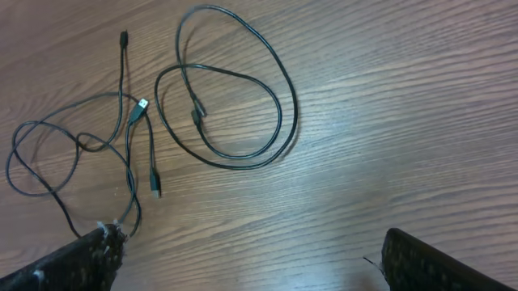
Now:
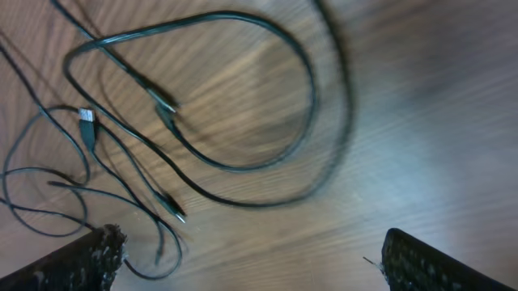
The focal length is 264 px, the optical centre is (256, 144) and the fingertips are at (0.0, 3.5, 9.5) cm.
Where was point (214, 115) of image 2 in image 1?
[222, 125]
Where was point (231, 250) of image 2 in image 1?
[177, 236]
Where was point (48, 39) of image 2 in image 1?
[152, 61]
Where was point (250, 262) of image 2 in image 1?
[187, 249]
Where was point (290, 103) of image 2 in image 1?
[265, 128]
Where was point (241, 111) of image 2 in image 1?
[238, 127]
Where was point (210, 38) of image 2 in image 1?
[240, 88]
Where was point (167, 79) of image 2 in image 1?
[207, 100]
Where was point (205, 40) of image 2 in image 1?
[238, 89]
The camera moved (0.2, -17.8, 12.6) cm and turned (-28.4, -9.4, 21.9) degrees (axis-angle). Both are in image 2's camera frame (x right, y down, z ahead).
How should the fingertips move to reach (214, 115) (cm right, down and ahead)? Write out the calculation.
In image 1: (222, 125)
Lens distortion: small
Without the rotation = (222, 125) rotated by (28.4, 9.4, -21.9) degrees = (230, -11)
Shift in y = -11 − 115 = -126 px
Pixels from centre = -11 − 144 = -155 px
Depth = (focal length × move down − pixels from centre × move ahead) / shift = (264 × (-17.8) − (-155) × 12.6) / (-126) = (-4699.2 − (-1953)) / (-126) = -2746.2 / (-126) = 21.8 cm
Right of the camera = (x − centre x) × depth / focal length = (214 − 256) × 21.8 / 264 = -3.5 cm
Down from the camera = (y − centre y) × depth / focal length = (115 − 144) × 21.8 / 264 = -2.4 cm
Offset = (right, down, depth) − fingertips = (-3.5, -2.4, 21.8) − (0.0, 3.5, 9.5) = (-3.5, -5.9, 12.3) cm
If I closed now, would that point be between the fingertips? no
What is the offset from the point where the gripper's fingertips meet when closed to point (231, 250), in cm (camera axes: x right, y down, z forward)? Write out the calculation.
In image 1: (177, 236)
Lens distortion: small
Without the rotation = (177, 236) rotated by (28.4, 9.4, -21.9) degrees = (238, 116)
Shift in y = 116 − 250 = -134 px
Pixels from centre = 116 − 144 = -28 px
Depth = (focal length × move down − pixels from centre × move ahead) / shift = (264 × (-17.8) − (-28) × 12.6) / (-134) = (-4699.2 − (-352.8)) / (-134) = -4346.4 / (-134) = 32.4 cm
Right of the camera ≈ -3.1 cm
Down from the camera ≈ 13.2 cm
Offset = (right, down, depth) − fingertips = (-3.1, 13.2, 32.4) − (0.0, 3.5, 9.5) = (-3.1, 9.7, 22.9) cm
If I closed now, would that point be between the fingertips? no
